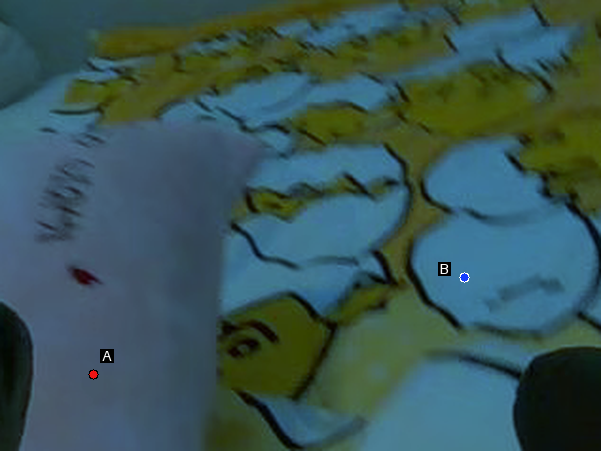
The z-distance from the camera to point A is 21 cm.
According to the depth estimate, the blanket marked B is 45 cm from the camera.
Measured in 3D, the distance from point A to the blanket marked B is 29 cm.
